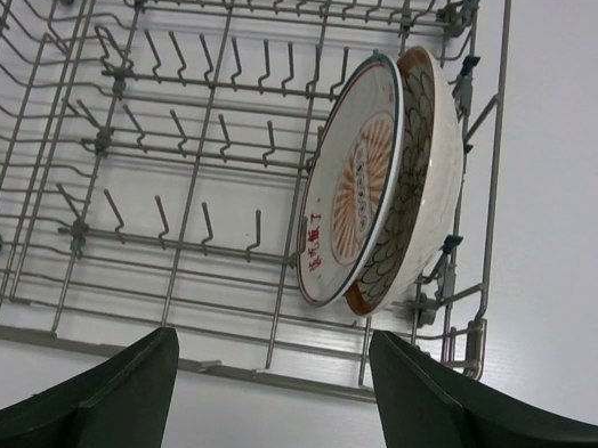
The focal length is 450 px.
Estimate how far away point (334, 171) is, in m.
0.426
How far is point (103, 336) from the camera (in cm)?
47.1
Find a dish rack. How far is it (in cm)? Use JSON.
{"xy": [121, 200], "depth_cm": 50.0}
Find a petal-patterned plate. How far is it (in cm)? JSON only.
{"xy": [352, 181], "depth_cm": 38.1}
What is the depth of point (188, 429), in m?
0.447
